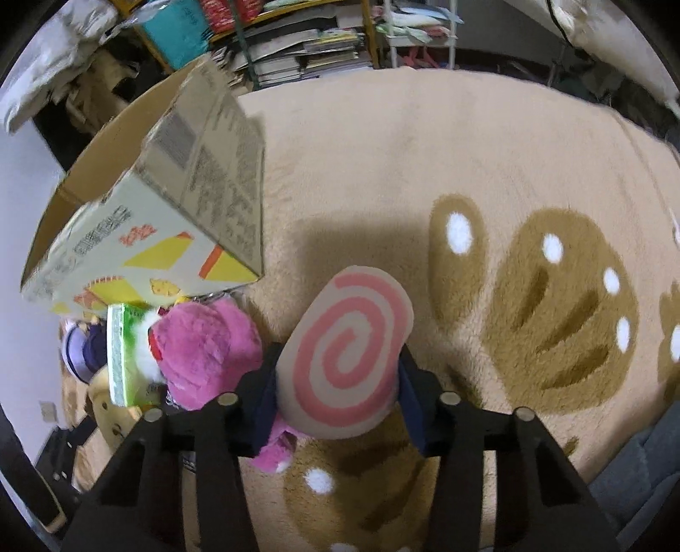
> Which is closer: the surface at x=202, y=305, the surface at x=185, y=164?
The surface at x=185, y=164 is in front.
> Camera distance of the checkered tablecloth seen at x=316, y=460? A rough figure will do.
I don't see a checkered tablecloth.
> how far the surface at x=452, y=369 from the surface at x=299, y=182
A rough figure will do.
Just about 17 centimetres.
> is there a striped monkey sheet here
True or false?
false
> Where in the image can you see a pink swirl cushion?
x=349, y=357
